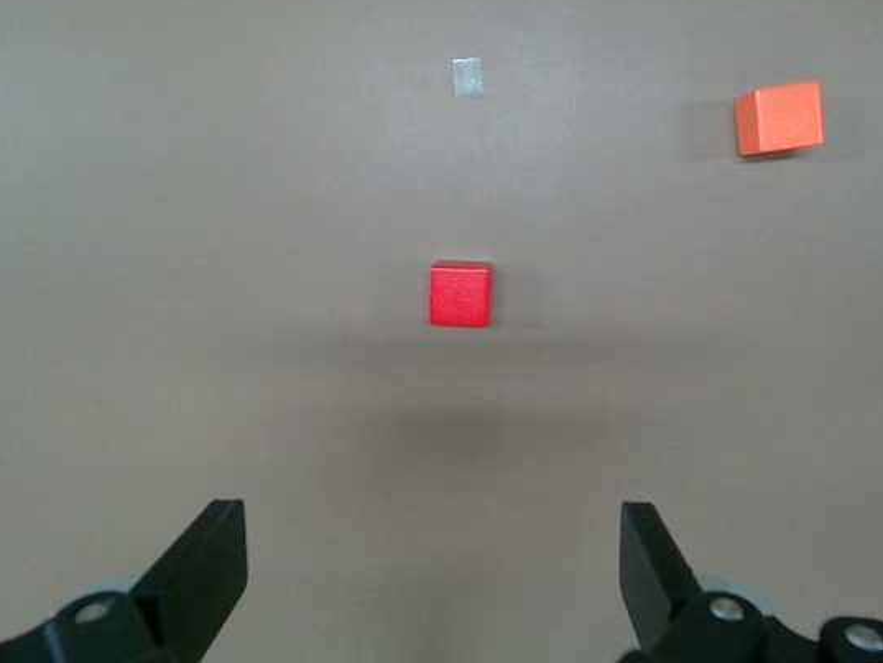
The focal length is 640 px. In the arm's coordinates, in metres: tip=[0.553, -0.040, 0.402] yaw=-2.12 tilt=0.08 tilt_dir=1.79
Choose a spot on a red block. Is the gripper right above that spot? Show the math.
Red block: at (461, 285)
Where the gripper would land: (488, 288)
Error right in the image ≈ -0.022 m
Error up in the image ≈ 0.003 m
Image right, in the arm's axes = (cos(yaw), sin(yaw)) = (cos(-2.12), sin(-2.12)) = (-0.522, -0.853)
Image up, in the arm's axes = (-sin(yaw), cos(yaw)) = (0.853, -0.522)
Move = error right × image right + error up × image up = -0.022 × (-0.522, -0.853) + 0.003 × (0.853, -0.522) = (0.014, 0.017) m
Target = tip + move = (0.553, -0.040) + (0.014, 0.017) = (0.567, -0.023) m
Length of the move = √(0.014² + 0.017²) = 0.022 m
Lined up (within 0.02 m)? 0.022 ≥ 0.02, so no
